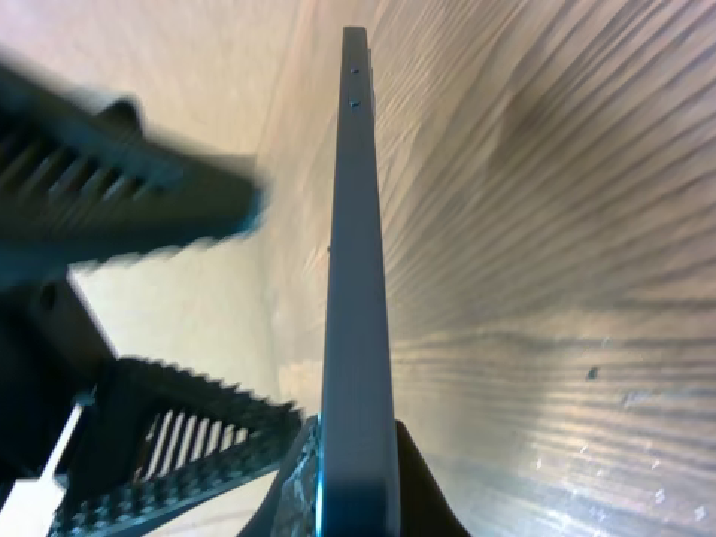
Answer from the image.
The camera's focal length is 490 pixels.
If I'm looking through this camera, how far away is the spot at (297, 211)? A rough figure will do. 60 cm
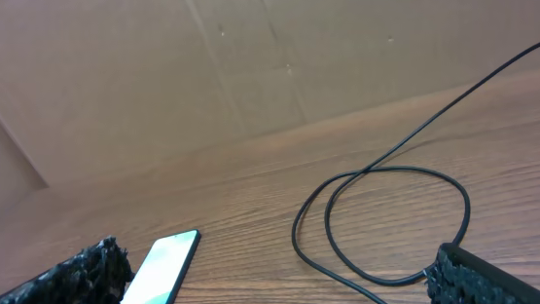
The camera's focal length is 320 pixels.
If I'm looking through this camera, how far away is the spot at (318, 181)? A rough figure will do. 45 cm
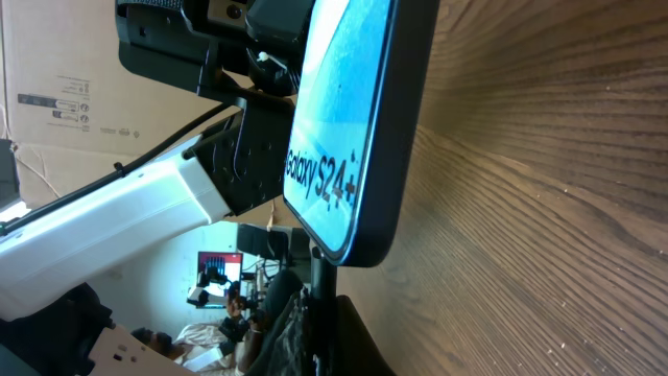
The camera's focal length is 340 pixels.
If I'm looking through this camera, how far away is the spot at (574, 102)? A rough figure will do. 19 cm
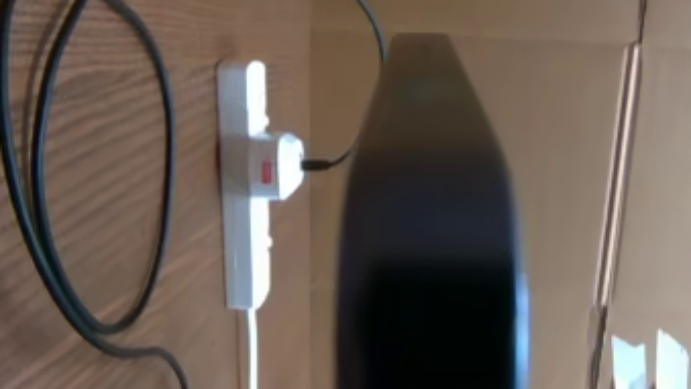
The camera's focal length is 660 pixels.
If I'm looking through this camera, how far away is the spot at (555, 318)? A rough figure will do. 97 cm
